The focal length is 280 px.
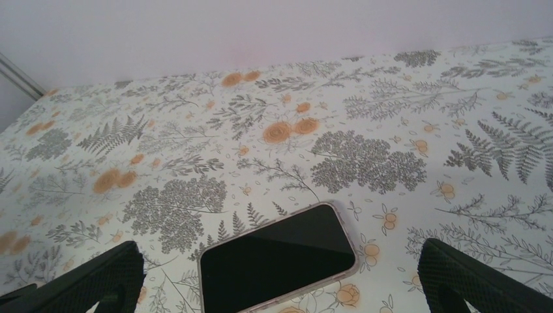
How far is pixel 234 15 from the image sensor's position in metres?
0.440

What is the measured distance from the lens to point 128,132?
0.505 meters

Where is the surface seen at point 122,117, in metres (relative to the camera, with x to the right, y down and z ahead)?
(-0.305, -0.082, 0.546)

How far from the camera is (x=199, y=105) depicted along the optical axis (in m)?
0.486

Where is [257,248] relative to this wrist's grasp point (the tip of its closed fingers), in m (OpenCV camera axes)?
(-0.021, 0.054, 0.180)

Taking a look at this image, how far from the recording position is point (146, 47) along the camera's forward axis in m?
0.550

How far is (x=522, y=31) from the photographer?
34.9 centimetres

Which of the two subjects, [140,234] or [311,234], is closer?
[311,234]

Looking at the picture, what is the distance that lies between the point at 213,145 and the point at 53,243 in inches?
10.16

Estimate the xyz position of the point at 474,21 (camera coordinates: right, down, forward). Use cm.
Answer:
(25.1, -17.6, 35.4)

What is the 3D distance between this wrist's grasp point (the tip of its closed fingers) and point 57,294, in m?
0.061

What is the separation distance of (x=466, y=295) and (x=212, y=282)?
0.239 meters

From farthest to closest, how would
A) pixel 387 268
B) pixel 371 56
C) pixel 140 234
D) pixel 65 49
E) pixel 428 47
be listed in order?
pixel 65 49 > pixel 371 56 > pixel 428 47 > pixel 140 234 > pixel 387 268

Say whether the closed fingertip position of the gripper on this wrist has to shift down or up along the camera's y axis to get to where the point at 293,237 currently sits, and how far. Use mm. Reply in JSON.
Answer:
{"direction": "down", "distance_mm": 43}

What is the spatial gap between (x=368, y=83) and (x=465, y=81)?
0.117 metres

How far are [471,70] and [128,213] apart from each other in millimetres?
484

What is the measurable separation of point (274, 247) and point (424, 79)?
0.945 feet

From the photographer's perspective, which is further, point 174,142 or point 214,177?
point 174,142

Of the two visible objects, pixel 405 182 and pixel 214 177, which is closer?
pixel 405 182

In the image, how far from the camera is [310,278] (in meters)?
0.244

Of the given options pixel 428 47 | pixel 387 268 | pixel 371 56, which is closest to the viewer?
pixel 387 268

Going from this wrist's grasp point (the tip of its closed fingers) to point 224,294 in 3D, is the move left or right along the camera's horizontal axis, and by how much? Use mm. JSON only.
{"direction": "left", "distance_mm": 51}

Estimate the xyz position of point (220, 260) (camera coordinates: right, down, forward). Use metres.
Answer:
(-0.058, 0.101, 0.279)

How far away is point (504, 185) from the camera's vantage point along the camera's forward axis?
252 mm

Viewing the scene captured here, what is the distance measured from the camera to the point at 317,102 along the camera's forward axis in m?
0.399

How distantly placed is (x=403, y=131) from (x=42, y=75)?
88.6 centimetres

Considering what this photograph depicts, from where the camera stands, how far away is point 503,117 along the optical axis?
29.5 centimetres
